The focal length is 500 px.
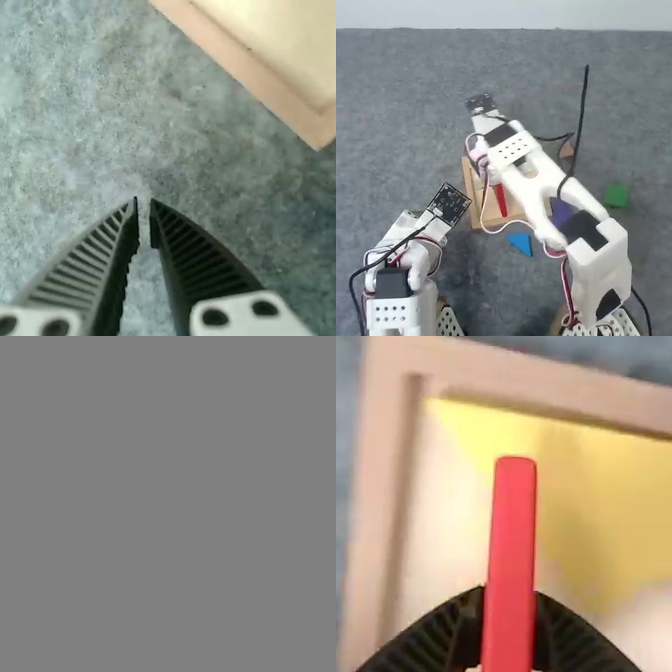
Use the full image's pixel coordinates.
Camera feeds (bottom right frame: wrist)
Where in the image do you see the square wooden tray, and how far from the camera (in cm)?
(385, 480), 14.2 cm

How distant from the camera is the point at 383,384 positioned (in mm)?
132

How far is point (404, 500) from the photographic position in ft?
0.481

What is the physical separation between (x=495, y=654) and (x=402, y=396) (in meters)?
0.071

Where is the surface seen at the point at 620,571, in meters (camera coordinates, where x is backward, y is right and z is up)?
(-0.136, 0.032, -0.018)

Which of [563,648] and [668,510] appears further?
[668,510]

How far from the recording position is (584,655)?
0.100 metres

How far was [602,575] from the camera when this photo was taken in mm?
137

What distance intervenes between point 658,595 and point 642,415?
52mm

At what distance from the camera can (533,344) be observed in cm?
13.2

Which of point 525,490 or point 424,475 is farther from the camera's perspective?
point 424,475

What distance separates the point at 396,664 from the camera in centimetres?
9.8

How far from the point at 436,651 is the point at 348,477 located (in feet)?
0.220

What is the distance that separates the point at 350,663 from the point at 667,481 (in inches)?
4.34

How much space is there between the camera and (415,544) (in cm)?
15.0

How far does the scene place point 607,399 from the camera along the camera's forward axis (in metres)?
0.124

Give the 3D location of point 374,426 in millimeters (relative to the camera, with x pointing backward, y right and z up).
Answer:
(-135, -34, 20)

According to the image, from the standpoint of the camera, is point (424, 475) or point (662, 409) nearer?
point (662, 409)
